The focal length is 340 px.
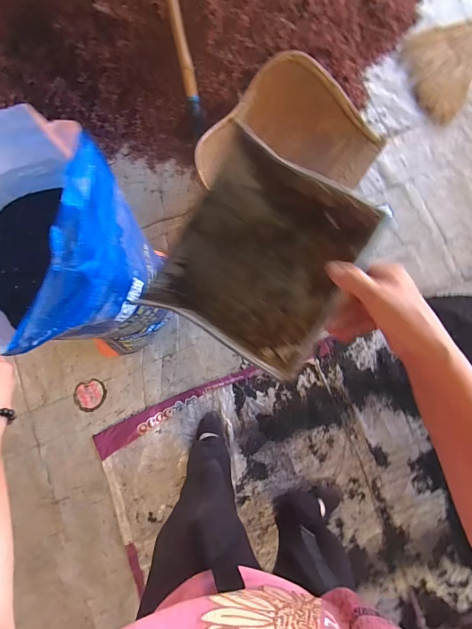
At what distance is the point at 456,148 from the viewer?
1353mm

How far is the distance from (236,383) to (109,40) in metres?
1.28

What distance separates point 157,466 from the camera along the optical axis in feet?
3.88

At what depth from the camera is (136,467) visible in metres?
1.18

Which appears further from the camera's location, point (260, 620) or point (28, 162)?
point (28, 162)

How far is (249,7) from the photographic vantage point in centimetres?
115.4

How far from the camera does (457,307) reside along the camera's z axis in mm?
1248

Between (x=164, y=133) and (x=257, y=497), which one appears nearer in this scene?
(x=257, y=497)

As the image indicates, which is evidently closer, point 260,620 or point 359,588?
point 260,620

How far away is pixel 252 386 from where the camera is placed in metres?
1.24

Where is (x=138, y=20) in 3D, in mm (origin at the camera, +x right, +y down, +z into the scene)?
(-326, -983, 1134)

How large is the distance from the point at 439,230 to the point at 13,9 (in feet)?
5.79

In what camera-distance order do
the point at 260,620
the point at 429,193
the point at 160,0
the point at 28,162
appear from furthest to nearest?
1. the point at 429,193
2. the point at 160,0
3. the point at 28,162
4. the point at 260,620

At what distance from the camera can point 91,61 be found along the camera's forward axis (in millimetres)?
1212

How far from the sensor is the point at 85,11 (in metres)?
1.12

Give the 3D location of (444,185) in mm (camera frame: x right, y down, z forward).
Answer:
(826, -511, 1344)

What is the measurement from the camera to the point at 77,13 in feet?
3.70

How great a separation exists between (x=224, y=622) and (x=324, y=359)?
1032mm

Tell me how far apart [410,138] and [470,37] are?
454 mm

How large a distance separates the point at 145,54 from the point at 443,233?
1.27m

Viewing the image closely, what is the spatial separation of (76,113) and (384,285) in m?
1.46

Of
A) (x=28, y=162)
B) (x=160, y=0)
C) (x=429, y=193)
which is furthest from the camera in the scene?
(x=429, y=193)

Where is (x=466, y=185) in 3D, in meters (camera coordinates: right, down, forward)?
(0.894, -0.500, 1.320)
